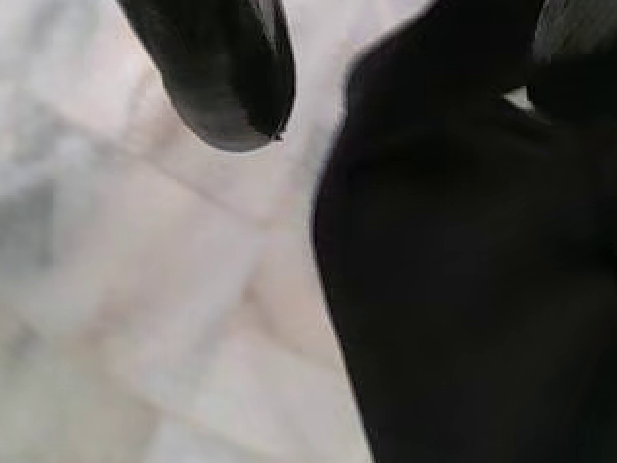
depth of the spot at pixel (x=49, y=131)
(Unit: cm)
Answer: 93.2
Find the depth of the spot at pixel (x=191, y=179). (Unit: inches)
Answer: 35.1
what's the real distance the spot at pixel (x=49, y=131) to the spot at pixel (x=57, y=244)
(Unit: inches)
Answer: 5.4
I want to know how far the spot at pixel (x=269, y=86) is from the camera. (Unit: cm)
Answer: 8.4
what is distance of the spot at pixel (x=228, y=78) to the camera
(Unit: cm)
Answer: 7.7
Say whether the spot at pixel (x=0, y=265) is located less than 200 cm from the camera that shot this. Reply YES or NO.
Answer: YES.
